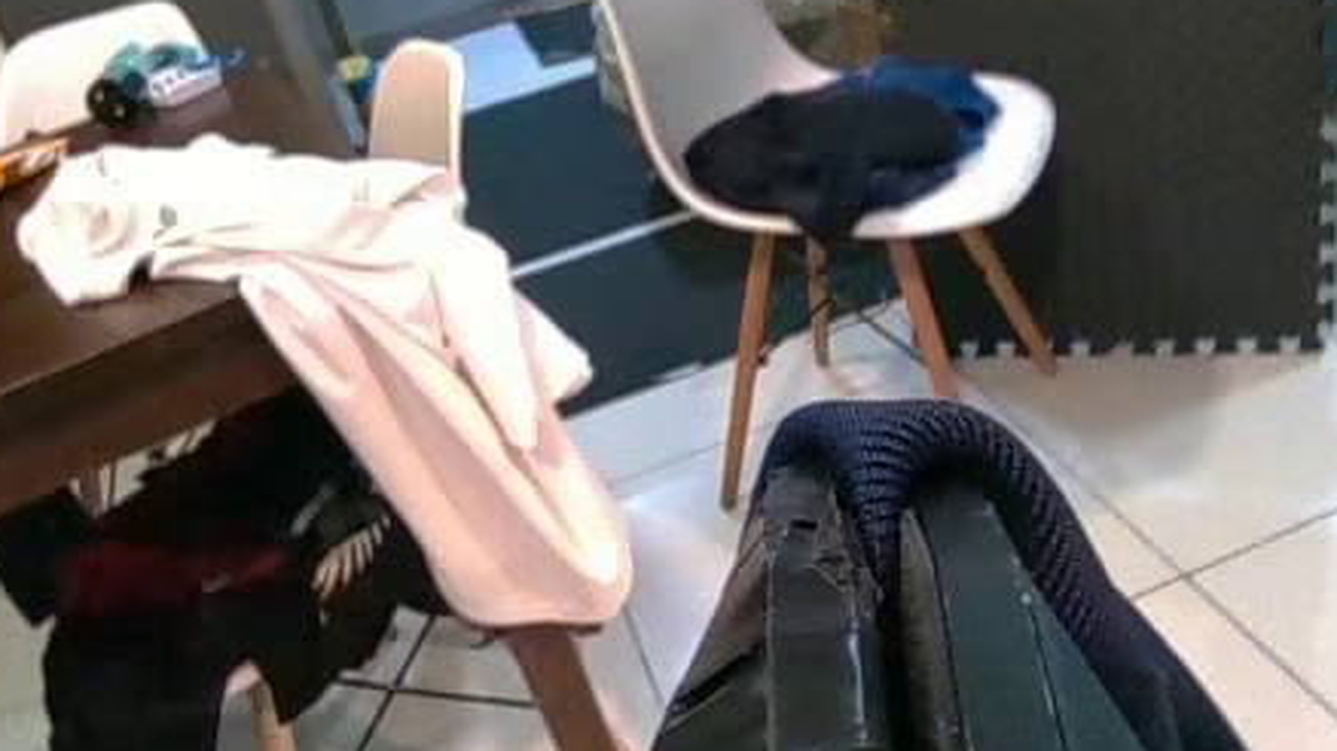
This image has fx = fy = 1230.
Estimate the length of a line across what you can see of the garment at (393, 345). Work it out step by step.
Real size ≈ 43.1 cm
Opposite edges: (148, 150), (625, 531)
Apparent size = √((625 − 148)² + (531 − 150)²) = 610 px
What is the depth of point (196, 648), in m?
0.882
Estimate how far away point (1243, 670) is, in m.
1.085
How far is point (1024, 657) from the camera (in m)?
0.074
